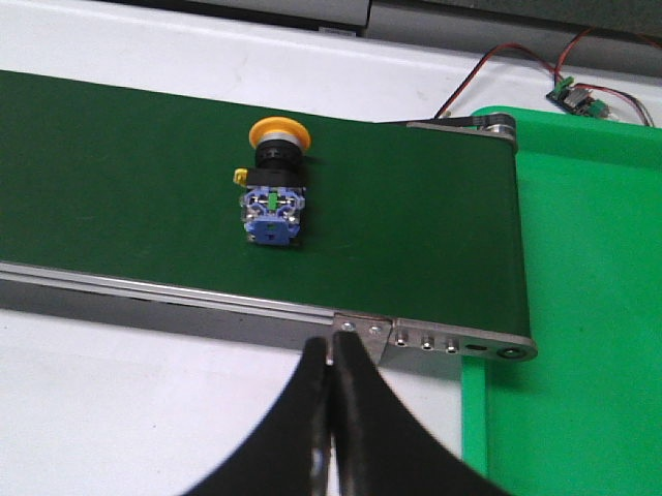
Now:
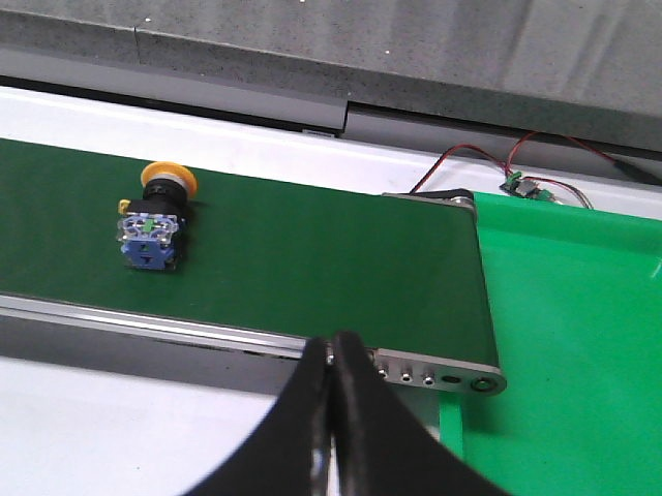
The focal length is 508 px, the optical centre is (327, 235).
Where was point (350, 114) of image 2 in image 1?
[374, 6]
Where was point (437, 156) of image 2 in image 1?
[476, 58]
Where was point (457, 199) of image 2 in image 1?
[496, 128]
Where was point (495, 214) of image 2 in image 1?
[538, 135]
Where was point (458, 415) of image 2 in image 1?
[482, 375]
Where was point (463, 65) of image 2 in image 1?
out of view
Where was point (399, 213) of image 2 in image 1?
[428, 148]
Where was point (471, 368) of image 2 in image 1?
[498, 339]
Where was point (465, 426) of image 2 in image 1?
[489, 383]
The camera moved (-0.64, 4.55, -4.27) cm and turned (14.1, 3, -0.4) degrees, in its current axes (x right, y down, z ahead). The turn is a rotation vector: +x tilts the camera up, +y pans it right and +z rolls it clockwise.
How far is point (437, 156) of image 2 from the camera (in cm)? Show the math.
Match in image 1: (476, 58)
Lens distortion: small
Without the rotation = (476, 58) rotated by (-14.1, -3, 0.4) degrees = (441, 192)
Shift in y = 192 − 156 = 36 px
Pixels from centre = 192 − 235 = -43 px
Depth = (focal length × move down − pixels from centre × move ahead) ÷ shift = (508 × 4.55 − (-43) × (-4.27)) ÷ 36 = (2311.4 − 183.61) ÷ 36 = 2127.79 ÷ 36 = 59.1 cm
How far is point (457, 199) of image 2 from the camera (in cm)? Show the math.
Match in image 1: (496, 128)
Lens distortion: small
Without the rotation = (496, 128) rotated by (-14.1, -3, 0.4) degrees = (464, 256)
Shift in y = 256 − 199 = 57 px
Pixels from centre = 256 − 235 = 21 px
Depth = (focal length × move down − pixels from centre × move ahead) ÷ shift = (508 × 4.55 − 21 × (-4.27)) ÷ 57 = (2311.4 − (-89.67)) ÷ 57 = 2401.07 ÷ 57 = 42.1 cm
